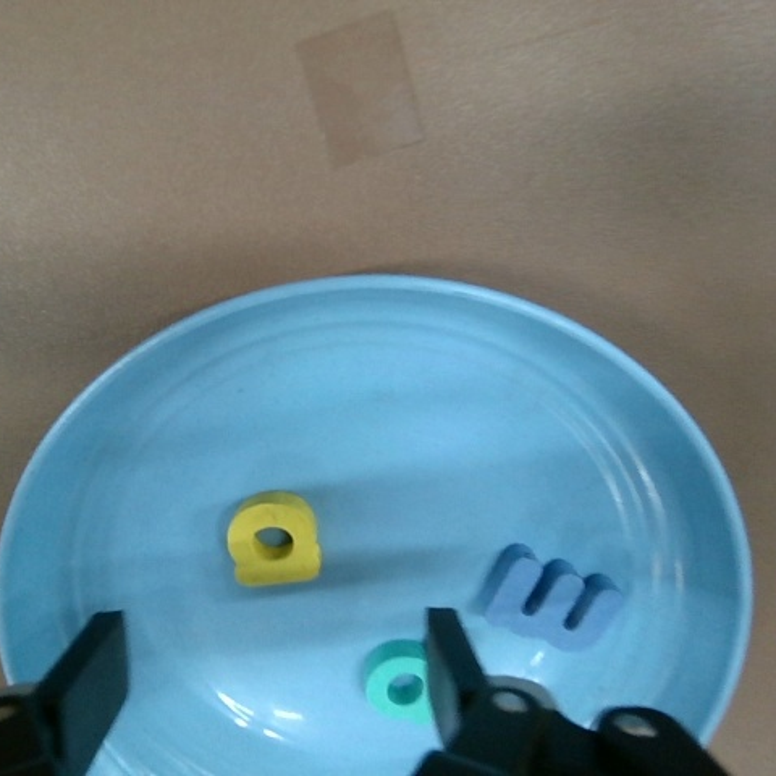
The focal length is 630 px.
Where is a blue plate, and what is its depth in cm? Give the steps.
Pixel: (450, 424)
Opposite edges: (5, 526), (742, 526)
Size in the image = 742 - 5 = 737 px
Real size: about 18.1 cm
Depth = focal length * real size / size in the image = 630 * 18.1 / 737 = 15.5 cm
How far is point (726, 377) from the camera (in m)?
0.17
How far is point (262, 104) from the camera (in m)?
0.15
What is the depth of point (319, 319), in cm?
15.2
